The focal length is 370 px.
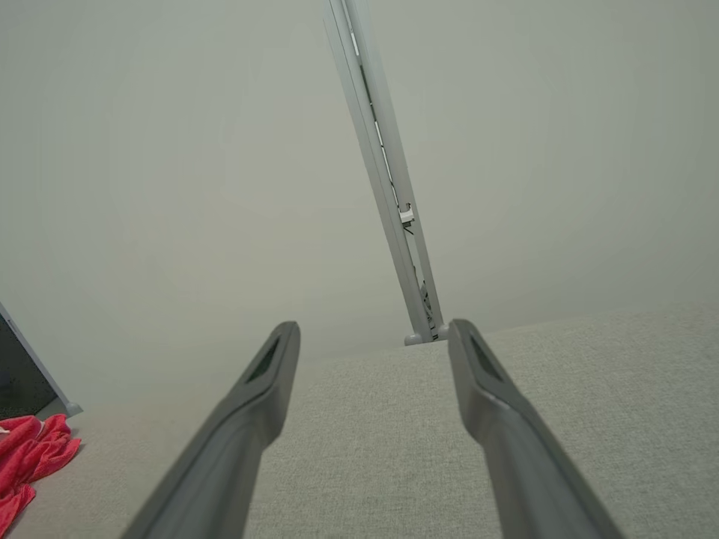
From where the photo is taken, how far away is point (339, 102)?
2.143 feet

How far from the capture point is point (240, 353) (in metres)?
0.83

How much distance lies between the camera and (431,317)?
0.75 metres

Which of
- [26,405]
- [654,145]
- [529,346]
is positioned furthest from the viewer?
[26,405]

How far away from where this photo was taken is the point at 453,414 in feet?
1.02

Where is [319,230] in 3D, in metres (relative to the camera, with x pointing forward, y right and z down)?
(0.720, -0.077, -0.074)

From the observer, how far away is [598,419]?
0.26 metres

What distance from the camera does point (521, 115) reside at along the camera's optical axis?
2.010 feet

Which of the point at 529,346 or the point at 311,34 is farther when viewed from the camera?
the point at 311,34

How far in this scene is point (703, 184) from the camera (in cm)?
58.3

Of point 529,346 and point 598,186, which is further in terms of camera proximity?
point 598,186

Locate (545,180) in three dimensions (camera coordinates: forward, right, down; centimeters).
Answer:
(63.2, 31.9, -15.3)

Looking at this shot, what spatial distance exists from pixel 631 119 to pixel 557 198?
0.16 metres

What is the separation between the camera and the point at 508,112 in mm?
616

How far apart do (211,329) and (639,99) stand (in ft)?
2.95

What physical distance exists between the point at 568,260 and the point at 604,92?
0.902ft

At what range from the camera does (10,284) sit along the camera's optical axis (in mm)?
863

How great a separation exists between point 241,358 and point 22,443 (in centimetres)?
42.4

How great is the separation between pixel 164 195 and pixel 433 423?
0.69 meters

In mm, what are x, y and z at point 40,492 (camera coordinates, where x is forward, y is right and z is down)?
(385, -356, 248)

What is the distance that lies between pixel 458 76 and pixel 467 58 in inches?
1.10

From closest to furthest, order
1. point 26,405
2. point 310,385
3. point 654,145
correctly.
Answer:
point 310,385
point 654,145
point 26,405

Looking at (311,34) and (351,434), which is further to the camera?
(311,34)
